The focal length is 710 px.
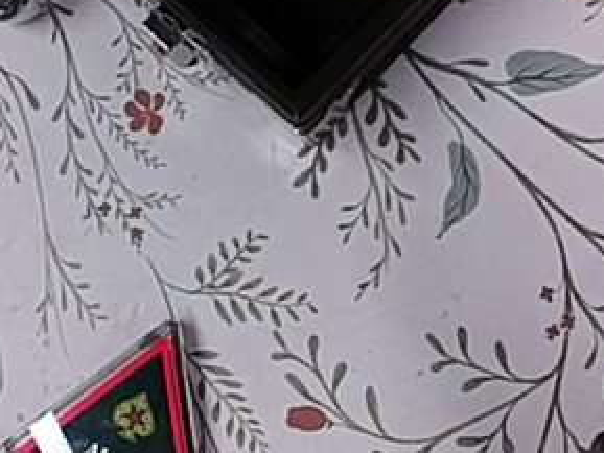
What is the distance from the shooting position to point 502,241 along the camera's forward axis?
19.4cm

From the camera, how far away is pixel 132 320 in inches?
7.97

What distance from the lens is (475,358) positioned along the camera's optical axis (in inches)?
7.47

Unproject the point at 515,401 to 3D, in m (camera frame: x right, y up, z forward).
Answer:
(0.058, -0.049, 0.187)

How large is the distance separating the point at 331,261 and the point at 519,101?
72mm

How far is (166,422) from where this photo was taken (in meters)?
0.192

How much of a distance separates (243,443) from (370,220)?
0.238ft

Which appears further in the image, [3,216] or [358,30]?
[3,216]

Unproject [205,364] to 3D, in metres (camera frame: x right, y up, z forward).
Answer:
(-0.027, -0.039, 0.198)

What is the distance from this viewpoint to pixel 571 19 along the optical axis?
0.201 metres

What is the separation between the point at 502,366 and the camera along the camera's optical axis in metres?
0.189

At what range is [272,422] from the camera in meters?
0.194

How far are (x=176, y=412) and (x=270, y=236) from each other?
56 mm

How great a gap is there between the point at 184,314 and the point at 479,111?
0.337 ft

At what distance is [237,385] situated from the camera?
0.196m

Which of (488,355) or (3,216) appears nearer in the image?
(488,355)

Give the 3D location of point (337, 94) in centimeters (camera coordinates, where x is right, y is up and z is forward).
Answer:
(0.9, 3.3, 17.8)

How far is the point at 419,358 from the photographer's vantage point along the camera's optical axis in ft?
0.629

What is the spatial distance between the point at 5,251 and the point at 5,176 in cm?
2.4

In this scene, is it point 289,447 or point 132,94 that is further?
point 132,94

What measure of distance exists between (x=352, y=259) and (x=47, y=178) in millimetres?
97
